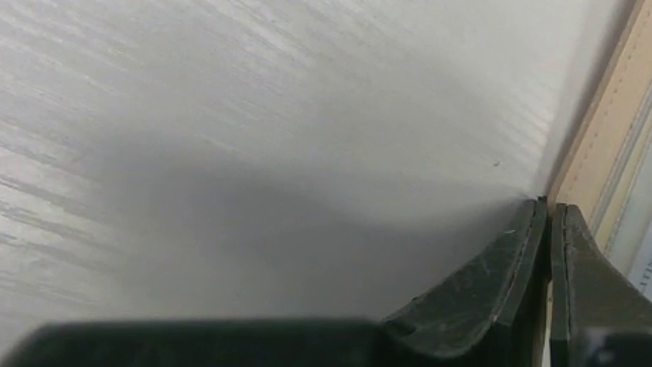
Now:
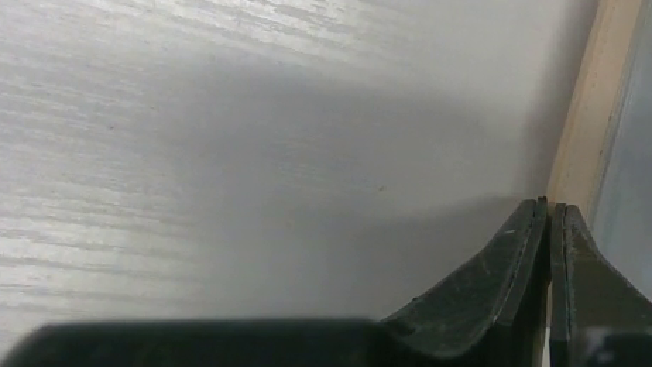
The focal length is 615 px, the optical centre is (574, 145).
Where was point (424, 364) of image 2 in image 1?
on the gripper
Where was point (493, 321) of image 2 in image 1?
on the gripper
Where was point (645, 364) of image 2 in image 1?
on the gripper
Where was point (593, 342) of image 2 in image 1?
on the gripper
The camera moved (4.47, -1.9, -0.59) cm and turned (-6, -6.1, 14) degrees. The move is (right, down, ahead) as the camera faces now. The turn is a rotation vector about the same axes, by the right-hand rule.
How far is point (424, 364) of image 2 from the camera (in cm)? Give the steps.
In image 1: it moves with the camera, so can't triangulate
Estimated depth: about 4.2 cm
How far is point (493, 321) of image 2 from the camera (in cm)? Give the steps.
In image 1: it moves with the camera, so can't triangulate
Estimated depth: about 7.8 cm
